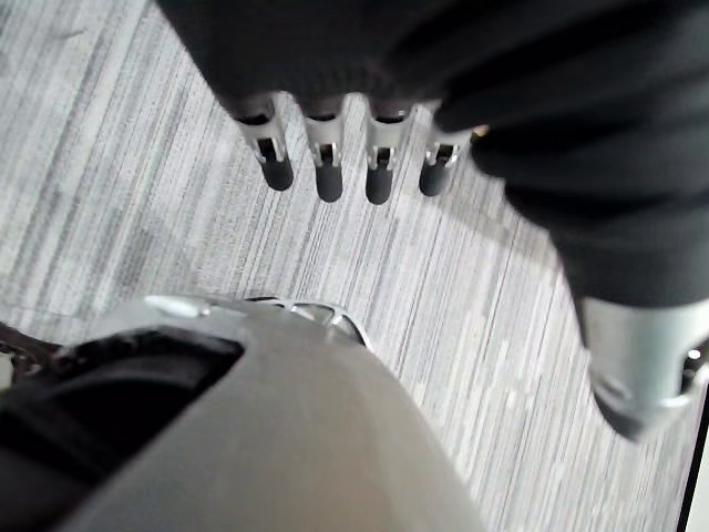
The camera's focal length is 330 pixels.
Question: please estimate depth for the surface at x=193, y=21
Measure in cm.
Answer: 6 cm

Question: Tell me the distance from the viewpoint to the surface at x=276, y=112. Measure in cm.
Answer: 11 cm

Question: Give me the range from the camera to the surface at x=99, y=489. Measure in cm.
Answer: 9 cm

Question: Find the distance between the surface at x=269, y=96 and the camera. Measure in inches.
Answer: 4 in

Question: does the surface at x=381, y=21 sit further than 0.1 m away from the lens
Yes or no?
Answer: no

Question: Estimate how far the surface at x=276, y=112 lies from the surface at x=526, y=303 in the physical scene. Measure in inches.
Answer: 33 in

